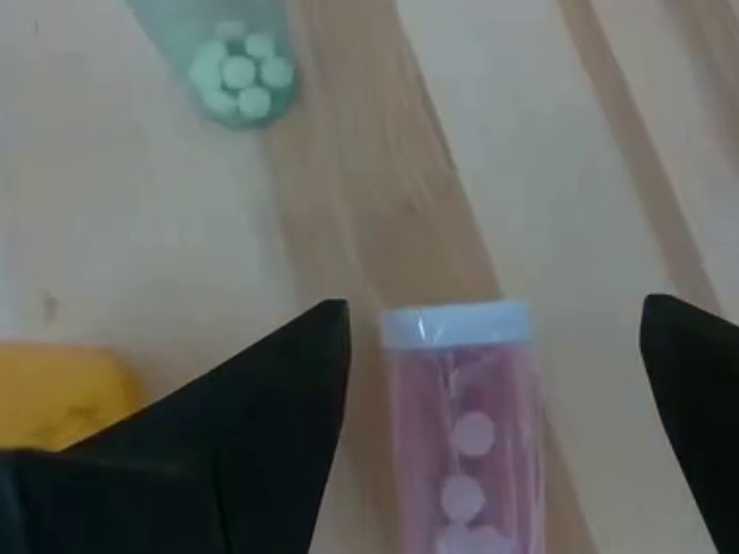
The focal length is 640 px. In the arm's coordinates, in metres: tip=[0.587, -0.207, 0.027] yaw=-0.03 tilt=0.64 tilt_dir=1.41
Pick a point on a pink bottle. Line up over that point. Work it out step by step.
Pink bottle: pixel (464, 443)
Where the gripper would land: (481, 332)
Gap right in the picture ≈ -0.002 m
Gap up in the picture ≈ -0.020 m
Picture right, in the arm's axes = (cos(yaw), sin(yaw)) = (cos(-0.03), sin(-0.03)) = (1.000, -0.030)
Picture up, in the arm's axes = (-sin(yaw), cos(yaw)) = (0.030, 1.000)
Move = gap right · picture right + gap up · picture up = -0.002 · (1.000, -0.030) + (-0.020) · (0.030, 1.000) = (-0.003, -0.020) m
Goal = tip + move = (0.587, -0.207) + (-0.003, -0.020) = (0.584, -0.227) m
Length of the move = √((-0.003)² + (-0.020)²) = 0.02022 m
Lined up to begin with (within 0.02 m)? 0.02022 ≥ 0.02, so no
